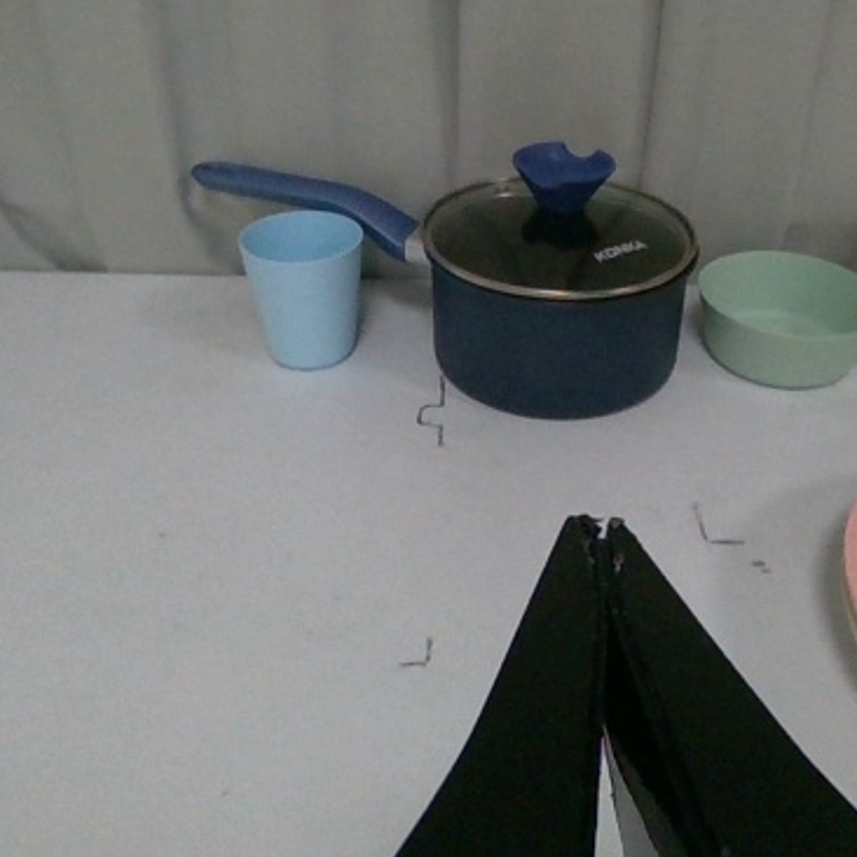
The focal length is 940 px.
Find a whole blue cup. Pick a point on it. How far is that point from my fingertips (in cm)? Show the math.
Where the fingertips would meet: pixel (573, 524), depth: about 10.2 cm
Whole blue cup: pixel (321, 291), depth: about 57.7 cm
Ahead = object depth - fingertip depth = 57.7 - 10.2 = 47.5 cm
Right of the fingertips: about -11.3 cm
Down from the fingertips: about -4.3 cm
Distance = sqrt(ahead^2 + right^2 + down^2) = sqrt(47.5^2 + (-11.3)^2 + (-4.3)^2) = 49.0 cm
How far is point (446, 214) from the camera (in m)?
0.59
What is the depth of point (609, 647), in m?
0.08
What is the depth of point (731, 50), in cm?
58.9
